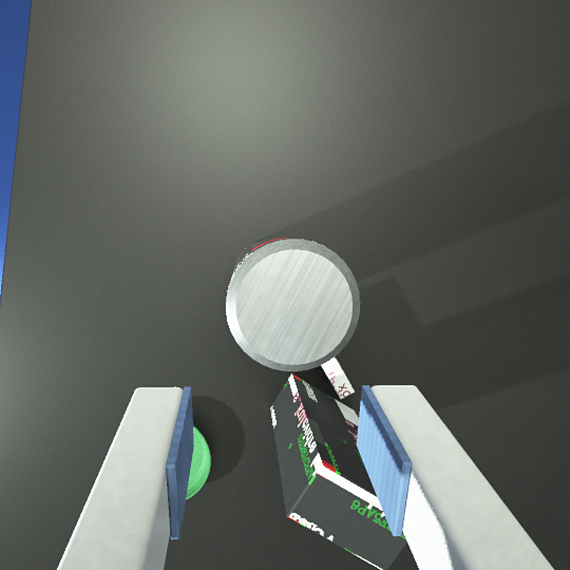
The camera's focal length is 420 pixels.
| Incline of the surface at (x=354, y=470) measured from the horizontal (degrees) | 90 |
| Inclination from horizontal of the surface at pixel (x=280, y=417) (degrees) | 90 |
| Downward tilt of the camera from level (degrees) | 81 |
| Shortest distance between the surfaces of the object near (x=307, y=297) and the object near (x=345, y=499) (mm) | 46 |
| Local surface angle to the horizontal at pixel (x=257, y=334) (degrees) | 0 |
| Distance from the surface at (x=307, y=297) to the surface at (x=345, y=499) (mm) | 95 |
